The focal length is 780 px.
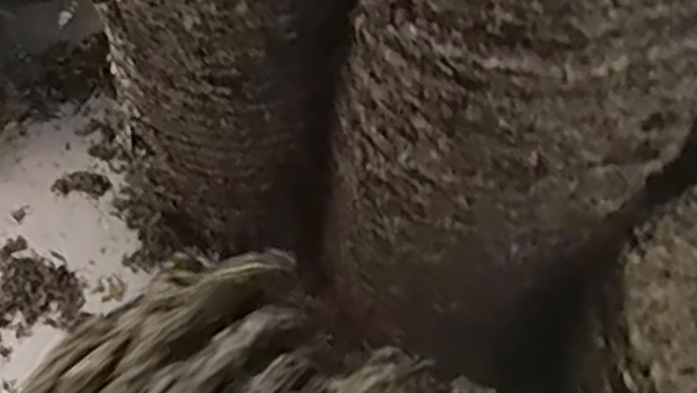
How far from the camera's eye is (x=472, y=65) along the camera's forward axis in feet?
1.351

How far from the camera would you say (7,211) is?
2.312 ft

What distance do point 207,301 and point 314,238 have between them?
1.148ft

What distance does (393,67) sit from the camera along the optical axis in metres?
0.449

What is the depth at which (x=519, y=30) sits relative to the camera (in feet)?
1.300

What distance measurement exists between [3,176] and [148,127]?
237mm

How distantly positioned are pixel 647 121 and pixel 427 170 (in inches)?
4.48

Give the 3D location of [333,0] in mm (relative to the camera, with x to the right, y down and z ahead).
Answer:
(-12, -128, 520)

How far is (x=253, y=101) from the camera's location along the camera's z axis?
0.553 metres

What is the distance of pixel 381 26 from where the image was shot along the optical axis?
17.56 inches

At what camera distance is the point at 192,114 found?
1.866 ft

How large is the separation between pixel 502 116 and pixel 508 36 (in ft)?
0.144

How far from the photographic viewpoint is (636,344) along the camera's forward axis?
46.4 centimetres

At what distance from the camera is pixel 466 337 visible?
0.603 m

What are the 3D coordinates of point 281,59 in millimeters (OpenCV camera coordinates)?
(-47, -93, 532)

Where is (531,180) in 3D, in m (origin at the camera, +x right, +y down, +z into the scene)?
(0.095, -0.009, 0.453)

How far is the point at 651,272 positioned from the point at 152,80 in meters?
0.344

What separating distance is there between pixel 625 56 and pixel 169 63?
0.288m
